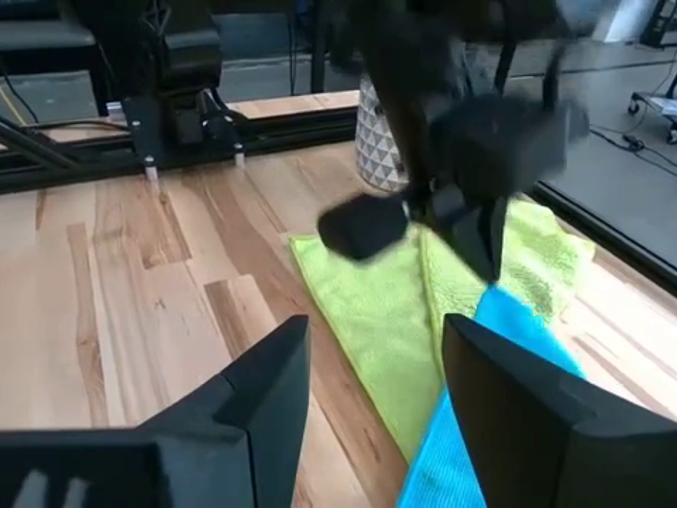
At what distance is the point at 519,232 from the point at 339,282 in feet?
0.72

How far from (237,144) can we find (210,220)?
0.14 meters

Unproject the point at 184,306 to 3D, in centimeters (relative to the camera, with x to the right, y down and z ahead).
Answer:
(-13.2, 4.5, 39.1)

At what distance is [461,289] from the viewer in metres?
0.42

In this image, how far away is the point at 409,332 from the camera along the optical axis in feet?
1.25

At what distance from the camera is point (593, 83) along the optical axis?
3672 mm

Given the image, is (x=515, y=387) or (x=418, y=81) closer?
(x=515, y=387)

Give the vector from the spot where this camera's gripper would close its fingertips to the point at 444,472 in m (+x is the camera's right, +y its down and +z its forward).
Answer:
(0.056, 0.118, 0.176)

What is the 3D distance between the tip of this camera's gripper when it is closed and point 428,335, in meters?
0.28

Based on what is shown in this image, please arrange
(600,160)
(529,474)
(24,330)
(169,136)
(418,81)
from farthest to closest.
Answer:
(600,160) → (169,136) → (24,330) → (418,81) → (529,474)

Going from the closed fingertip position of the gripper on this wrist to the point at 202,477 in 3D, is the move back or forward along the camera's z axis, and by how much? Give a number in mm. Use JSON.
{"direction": "back", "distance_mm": 66}

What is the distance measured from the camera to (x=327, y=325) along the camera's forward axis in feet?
1.27

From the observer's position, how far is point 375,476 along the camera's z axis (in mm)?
292

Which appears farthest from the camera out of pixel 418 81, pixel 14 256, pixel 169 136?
pixel 169 136

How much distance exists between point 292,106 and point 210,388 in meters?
0.71

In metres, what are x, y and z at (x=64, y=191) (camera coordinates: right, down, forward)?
(-0.313, -0.072, 0.518)

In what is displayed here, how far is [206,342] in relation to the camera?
1.190ft

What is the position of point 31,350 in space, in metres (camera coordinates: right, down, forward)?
(-0.232, 0.073, 0.342)

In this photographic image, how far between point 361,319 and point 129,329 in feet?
0.62

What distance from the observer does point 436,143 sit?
0.969 feet

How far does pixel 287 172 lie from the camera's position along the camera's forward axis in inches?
23.05

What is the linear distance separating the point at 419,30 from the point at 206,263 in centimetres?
27.9

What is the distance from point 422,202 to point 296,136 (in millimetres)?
361

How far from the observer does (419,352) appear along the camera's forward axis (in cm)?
36.6

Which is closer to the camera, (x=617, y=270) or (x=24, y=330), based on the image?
(x=24, y=330)

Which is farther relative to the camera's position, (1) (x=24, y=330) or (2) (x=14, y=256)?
(2) (x=14, y=256)

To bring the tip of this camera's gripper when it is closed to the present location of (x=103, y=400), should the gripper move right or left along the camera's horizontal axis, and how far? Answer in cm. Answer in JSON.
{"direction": "left", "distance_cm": 17.3}
